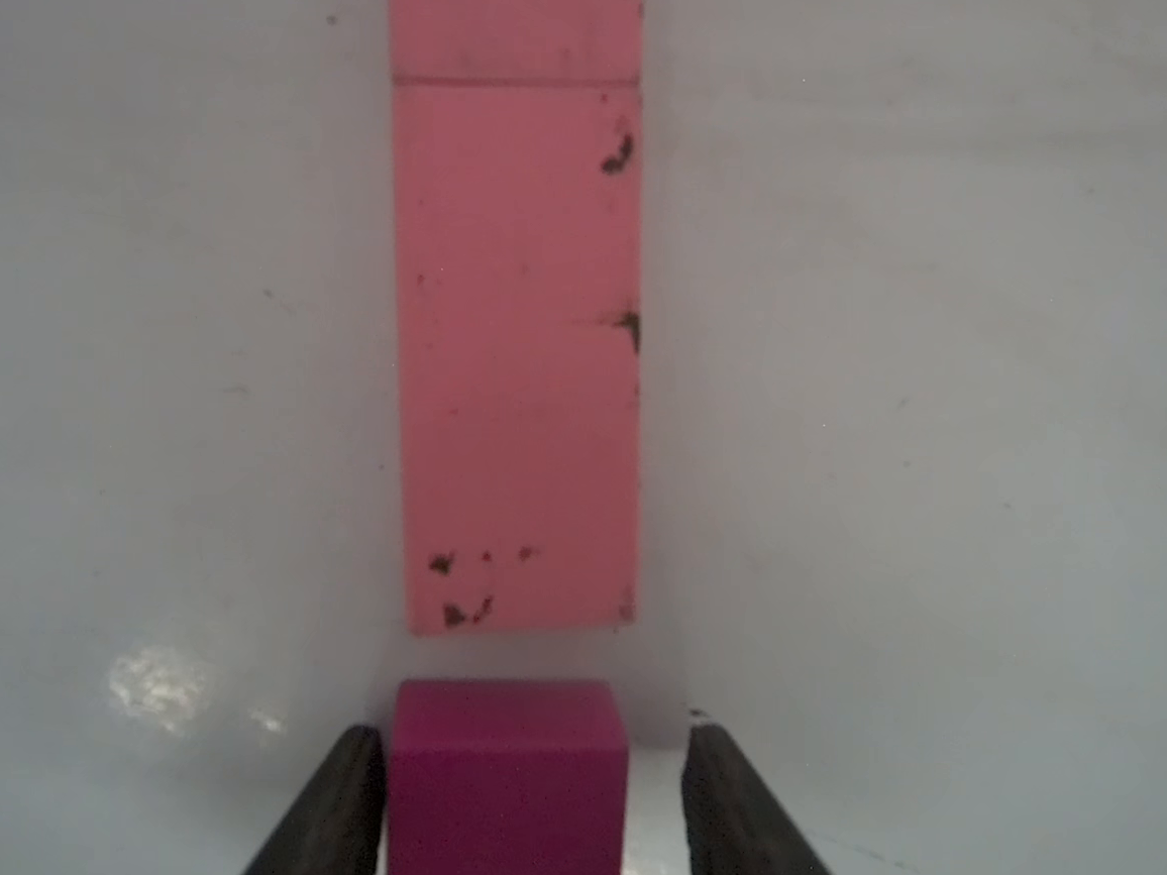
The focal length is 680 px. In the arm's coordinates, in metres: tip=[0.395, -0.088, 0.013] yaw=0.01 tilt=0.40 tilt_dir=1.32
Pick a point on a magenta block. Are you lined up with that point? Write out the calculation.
Magenta block: pixel (505, 831)
Going straight down, the gripper lands at: (538, 769)
Offset right in the image ≈ -0.005 m
Offset up in the image ≈ 0.000 m
Image right, in the arm's axes = (cos(yaw), sin(yaw)) = (cos(0.01), sin(0.01)) = (1.000, 0.010)
Image up, in the arm's axes = (-sin(yaw), cos(yaw)) = (-0.010, 1.000)
Move = offset right × image right + offset up × image up = -0.005 × (1.000, 0.010) + 0.000 × (-0.010, 1.000) = (-0.005, 0.000) m
New position = tip + move = (0.395, -0.088) + (-0.005, 0.000) = (0.390, -0.088) m
Distance to move = √((-0.005)² + 0.000²) = 0.005 m
Lined up (within 0.02 m)? 0.005 < 0.02, so yes
